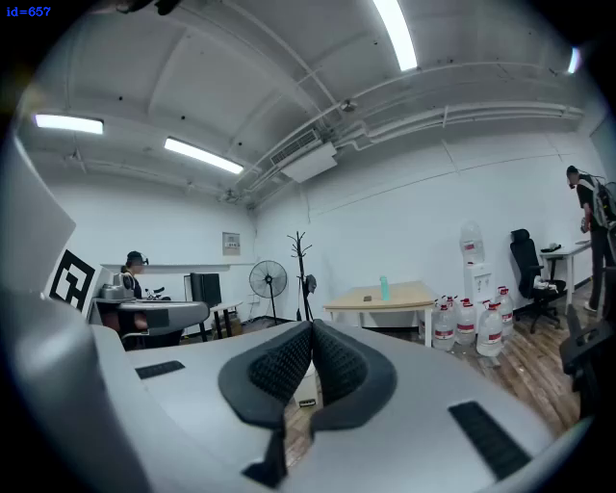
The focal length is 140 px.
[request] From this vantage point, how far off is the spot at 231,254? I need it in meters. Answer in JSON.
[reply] {"result_m": 3.59}
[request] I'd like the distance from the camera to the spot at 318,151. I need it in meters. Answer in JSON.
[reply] {"result_m": 2.20}
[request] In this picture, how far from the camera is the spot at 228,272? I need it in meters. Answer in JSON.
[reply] {"result_m": 3.46}
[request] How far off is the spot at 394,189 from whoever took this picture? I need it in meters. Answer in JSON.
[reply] {"result_m": 2.15}
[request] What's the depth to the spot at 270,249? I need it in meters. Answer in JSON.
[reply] {"result_m": 3.82}
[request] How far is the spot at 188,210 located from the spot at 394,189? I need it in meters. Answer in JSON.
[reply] {"result_m": 4.31}
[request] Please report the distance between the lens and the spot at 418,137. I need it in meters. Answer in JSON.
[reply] {"result_m": 1.84}
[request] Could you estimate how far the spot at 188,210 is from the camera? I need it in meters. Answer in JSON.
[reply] {"result_m": 2.84}
